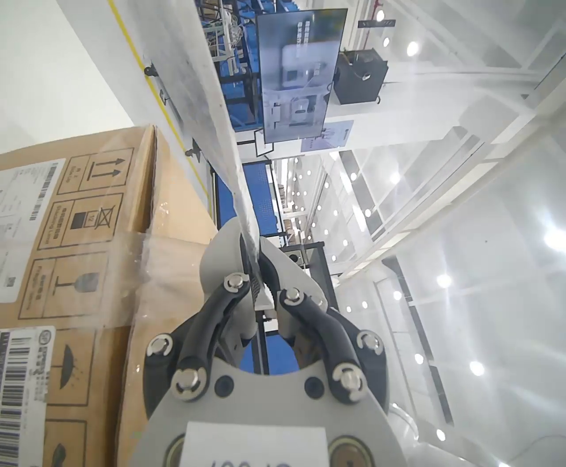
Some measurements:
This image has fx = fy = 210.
1. Work out how far the point at (434, 107) is from the camera's viewpoint. [meters]
Relative to the camera, the point at (434, 107) sits at a depth of 3.31 metres.
2. how far away is the point at (75, 224) from the camera in this shot
[meters]
From the viewpoint of this photo, the point at (75, 224) is 0.12 metres away.
3. For this image, determine the depth of the point at (135, 394). [meters]
The range from the camera to the point at (135, 394) is 0.09 metres.
